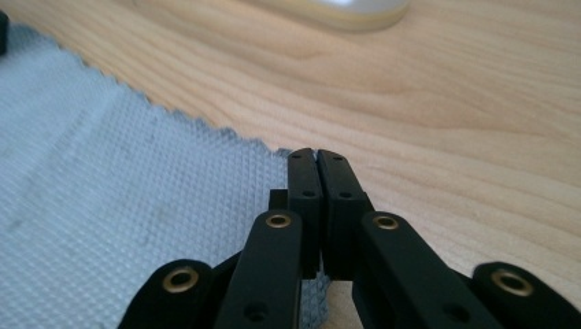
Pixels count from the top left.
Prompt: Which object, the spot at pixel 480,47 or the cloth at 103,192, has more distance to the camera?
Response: spot at pixel 480,47

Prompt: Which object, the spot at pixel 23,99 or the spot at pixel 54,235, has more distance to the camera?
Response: spot at pixel 23,99

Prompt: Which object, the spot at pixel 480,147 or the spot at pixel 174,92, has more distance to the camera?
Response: spot at pixel 174,92

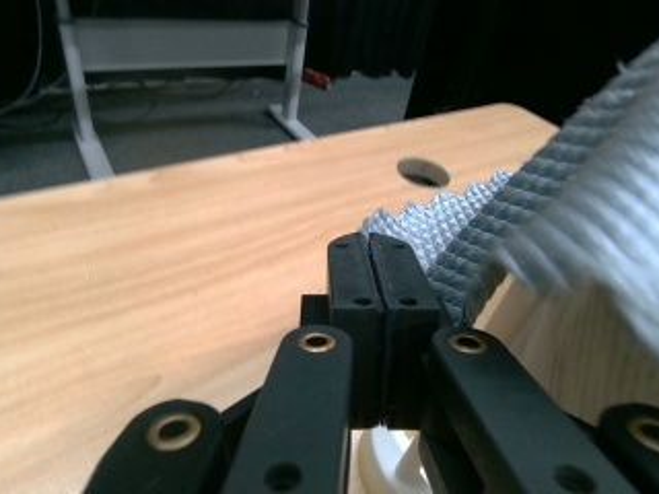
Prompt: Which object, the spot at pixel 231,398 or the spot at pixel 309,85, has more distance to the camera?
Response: spot at pixel 309,85

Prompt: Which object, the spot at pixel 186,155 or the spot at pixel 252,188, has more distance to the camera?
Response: spot at pixel 186,155

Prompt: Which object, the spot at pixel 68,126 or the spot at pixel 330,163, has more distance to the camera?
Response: spot at pixel 68,126

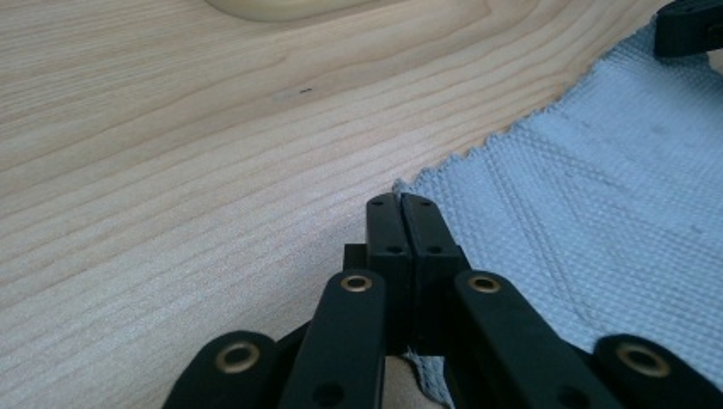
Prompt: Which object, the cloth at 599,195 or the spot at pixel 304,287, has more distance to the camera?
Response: cloth at 599,195

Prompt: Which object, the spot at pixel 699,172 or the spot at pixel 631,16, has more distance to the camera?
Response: spot at pixel 631,16

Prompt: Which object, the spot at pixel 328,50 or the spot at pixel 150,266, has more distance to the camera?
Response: spot at pixel 328,50

